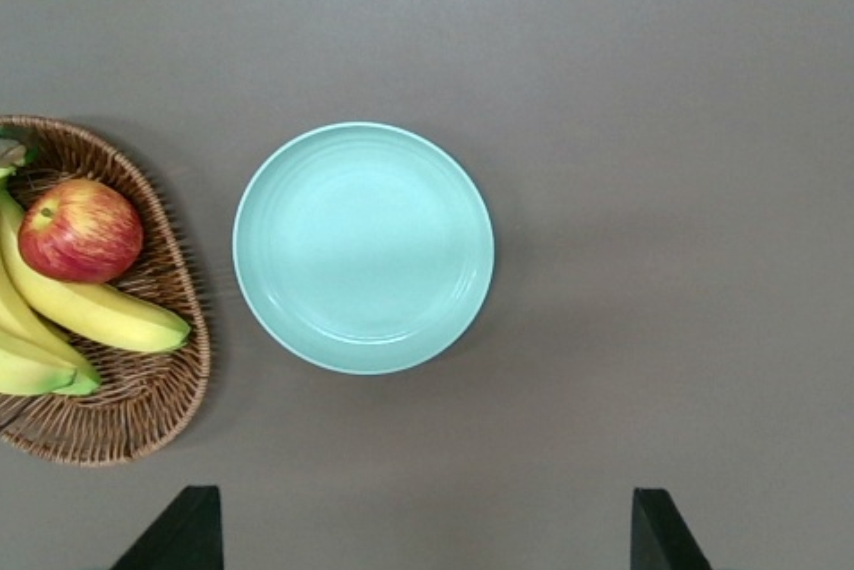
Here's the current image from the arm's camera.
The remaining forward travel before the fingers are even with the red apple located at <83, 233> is 30.8 centimetres.
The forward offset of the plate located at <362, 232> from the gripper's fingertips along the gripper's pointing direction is 38.7 centimetres.
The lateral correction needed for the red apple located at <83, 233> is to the left.
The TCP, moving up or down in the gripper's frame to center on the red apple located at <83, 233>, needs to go 4.0 centimetres up.
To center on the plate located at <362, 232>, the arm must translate left.
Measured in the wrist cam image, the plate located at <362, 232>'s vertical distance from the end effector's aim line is 3.5 centimetres up.
